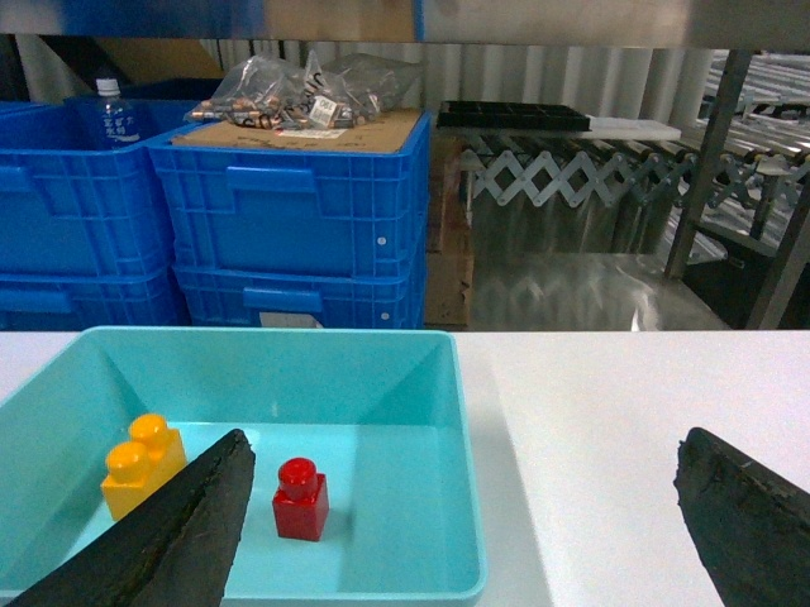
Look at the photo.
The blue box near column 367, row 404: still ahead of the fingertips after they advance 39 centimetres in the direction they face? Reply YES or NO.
NO.
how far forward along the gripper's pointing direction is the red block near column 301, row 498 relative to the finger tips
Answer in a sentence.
The forward offset of the red block near column 301, row 498 from the gripper's fingertips along the tool axis is 16.3 centimetres.
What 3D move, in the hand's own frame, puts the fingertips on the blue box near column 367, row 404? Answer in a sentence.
In the end effector's frame, the offset from the fingertips to the blue box near column 367, row 404 is 5.5 centimetres left, 23.3 centimetres down and 28.5 centimetres forward.
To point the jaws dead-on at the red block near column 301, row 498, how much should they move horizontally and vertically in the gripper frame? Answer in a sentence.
The planar move that aligns the end effector with the red block near column 301, row 498 is 8.8 centimetres left and 21.5 centimetres down.
